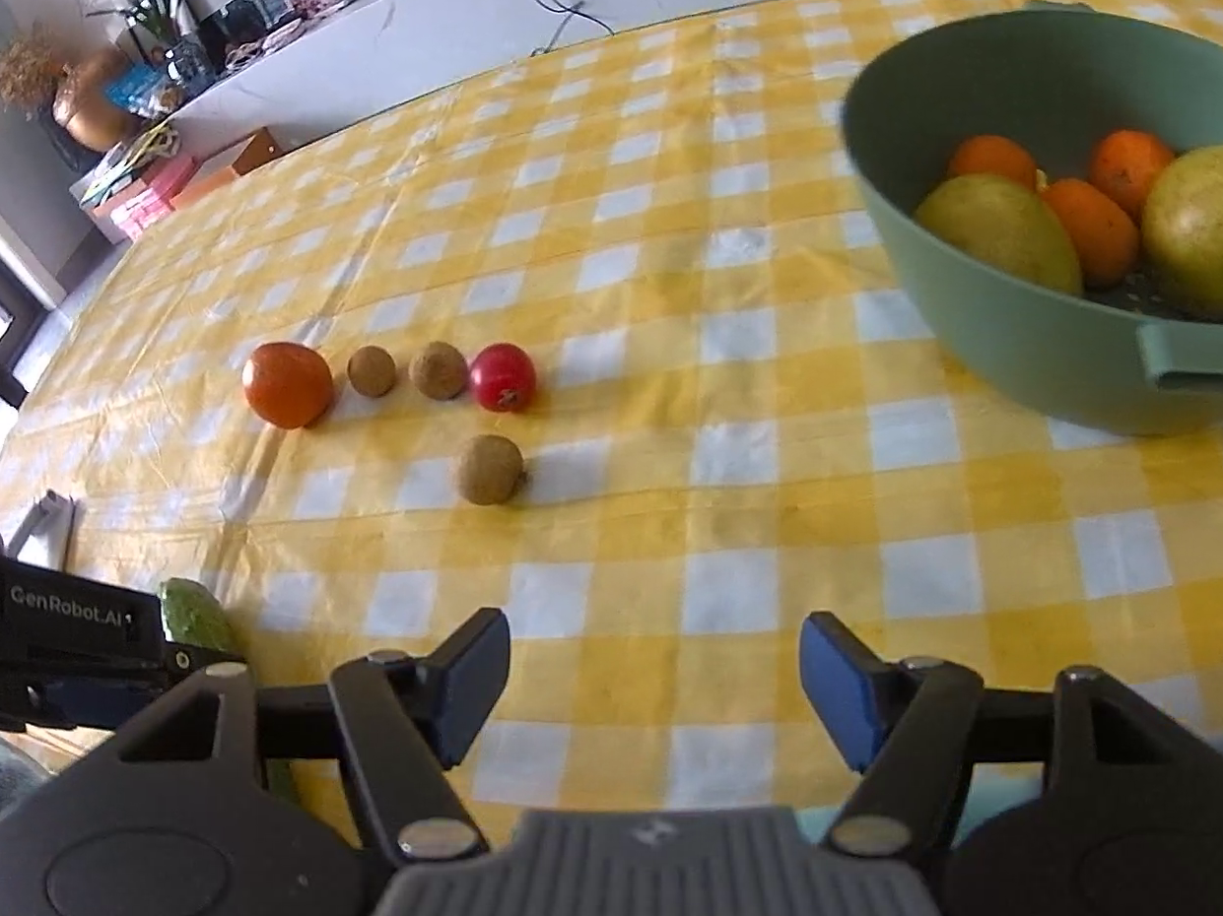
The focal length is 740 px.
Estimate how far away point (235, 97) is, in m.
1.713
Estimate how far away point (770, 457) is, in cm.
25.5
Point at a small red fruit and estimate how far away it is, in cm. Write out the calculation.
Pixel: (501, 375)
Opposite edges: (503, 343), (503, 411)
Size in the image = 411 - 343 = 68 px
Actual size ≈ 2.8 cm
Distance from the camera = focal length · actual size / size in the image = 740 · 2.8 / 68 = 30.5 cm
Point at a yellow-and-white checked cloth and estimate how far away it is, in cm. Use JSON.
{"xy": [753, 441], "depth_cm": 26.1}
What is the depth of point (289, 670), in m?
0.262
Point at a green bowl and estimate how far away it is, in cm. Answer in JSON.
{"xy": [1049, 77], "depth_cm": 26.1}
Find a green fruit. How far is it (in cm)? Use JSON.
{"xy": [983, 215], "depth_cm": 21.0}
